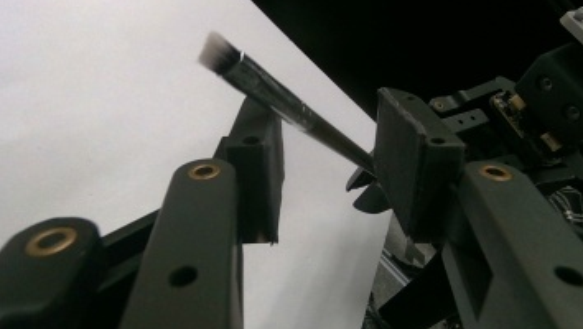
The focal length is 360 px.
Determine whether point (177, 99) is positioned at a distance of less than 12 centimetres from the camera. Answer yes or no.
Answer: no
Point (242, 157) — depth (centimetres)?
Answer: 8.2 centimetres
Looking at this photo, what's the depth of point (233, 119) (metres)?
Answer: 0.333 metres
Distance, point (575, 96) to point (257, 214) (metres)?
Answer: 0.172 metres
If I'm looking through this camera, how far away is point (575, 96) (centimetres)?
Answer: 16.5 centimetres
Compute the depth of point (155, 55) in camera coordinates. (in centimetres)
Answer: 32.0 centimetres
